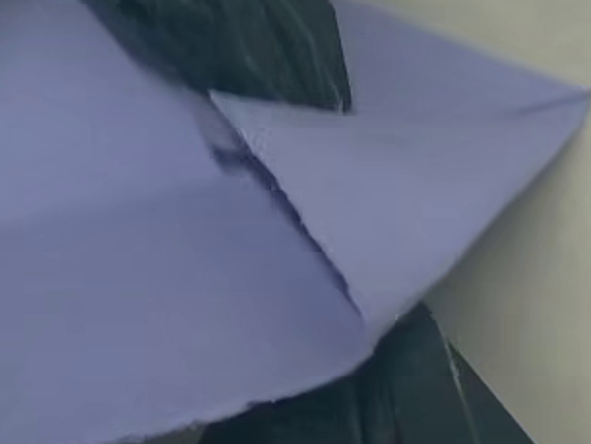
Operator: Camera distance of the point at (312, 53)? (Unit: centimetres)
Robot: 11.8 centimetres
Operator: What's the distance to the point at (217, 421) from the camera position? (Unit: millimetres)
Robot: 67 millimetres
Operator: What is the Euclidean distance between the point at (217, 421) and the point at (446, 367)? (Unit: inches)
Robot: 0.8 inches
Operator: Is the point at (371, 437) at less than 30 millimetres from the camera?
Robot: no
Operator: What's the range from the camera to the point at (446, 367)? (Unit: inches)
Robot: 2.8 inches
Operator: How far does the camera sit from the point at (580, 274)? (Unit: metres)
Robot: 0.123 metres
